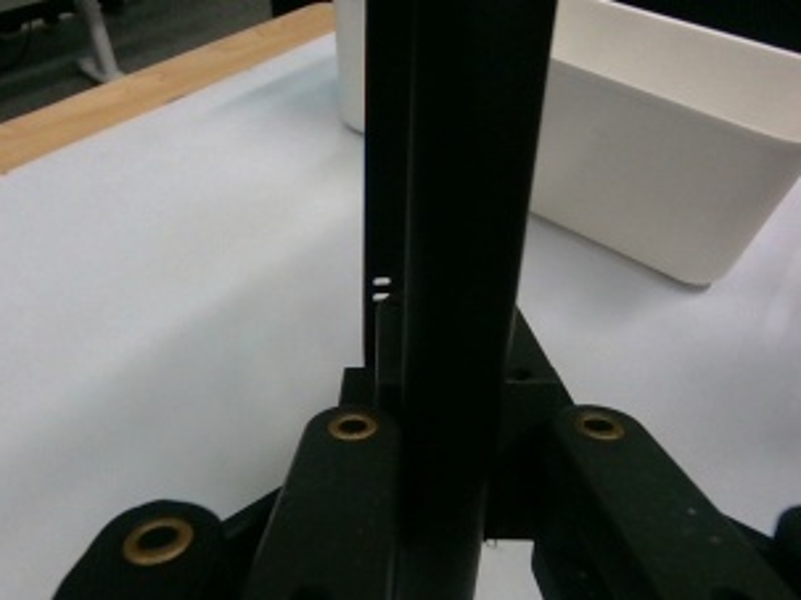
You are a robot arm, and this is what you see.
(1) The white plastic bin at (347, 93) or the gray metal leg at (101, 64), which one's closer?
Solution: The white plastic bin
